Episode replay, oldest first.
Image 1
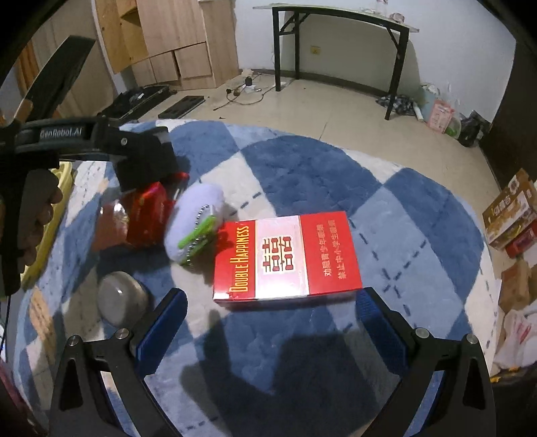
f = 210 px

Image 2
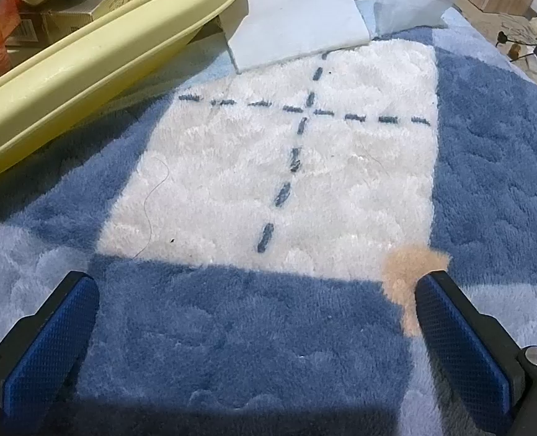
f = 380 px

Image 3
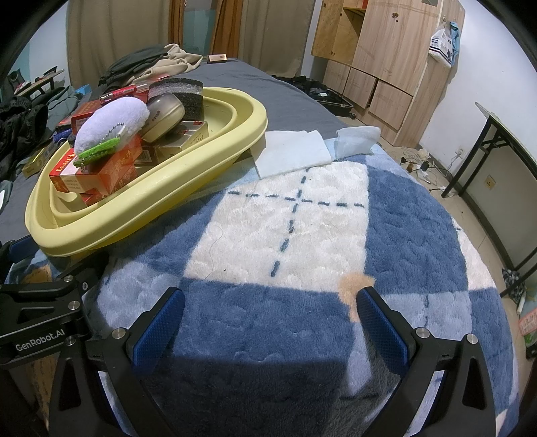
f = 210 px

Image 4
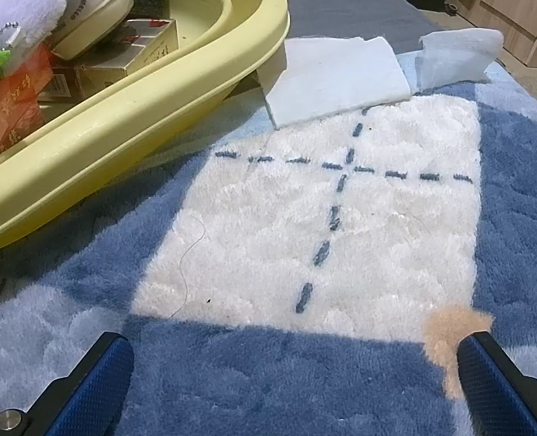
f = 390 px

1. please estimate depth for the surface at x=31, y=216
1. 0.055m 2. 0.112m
2. 0.112m
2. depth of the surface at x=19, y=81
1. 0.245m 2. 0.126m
2. 0.126m
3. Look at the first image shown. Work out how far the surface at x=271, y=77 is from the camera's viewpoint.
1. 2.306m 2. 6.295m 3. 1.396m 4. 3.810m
3. 1.396m
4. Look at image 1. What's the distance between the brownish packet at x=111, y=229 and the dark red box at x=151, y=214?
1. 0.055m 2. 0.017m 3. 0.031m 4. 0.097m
1. 0.055m
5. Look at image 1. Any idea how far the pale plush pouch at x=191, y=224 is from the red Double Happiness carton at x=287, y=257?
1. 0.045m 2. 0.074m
2. 0.074m
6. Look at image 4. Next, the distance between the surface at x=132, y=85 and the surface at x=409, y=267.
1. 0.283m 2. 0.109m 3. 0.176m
2. 0.109m
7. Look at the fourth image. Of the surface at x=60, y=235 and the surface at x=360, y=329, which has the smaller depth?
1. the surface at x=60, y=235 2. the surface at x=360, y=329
2. the surface at x=360, y=329
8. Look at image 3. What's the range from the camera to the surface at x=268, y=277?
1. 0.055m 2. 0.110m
2. 0.110m
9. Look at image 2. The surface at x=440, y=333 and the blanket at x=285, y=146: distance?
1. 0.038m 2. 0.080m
2. 0.080m
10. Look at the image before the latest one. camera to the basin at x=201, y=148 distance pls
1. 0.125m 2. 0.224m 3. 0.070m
1. 0.125m
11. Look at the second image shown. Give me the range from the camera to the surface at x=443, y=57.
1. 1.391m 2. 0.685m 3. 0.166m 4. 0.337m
3. 0.166m
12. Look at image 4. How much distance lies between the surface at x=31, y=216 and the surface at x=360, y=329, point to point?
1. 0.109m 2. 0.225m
1. 0.109m
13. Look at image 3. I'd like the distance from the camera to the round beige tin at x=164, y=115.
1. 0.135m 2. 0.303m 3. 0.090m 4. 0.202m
1. 0.135m
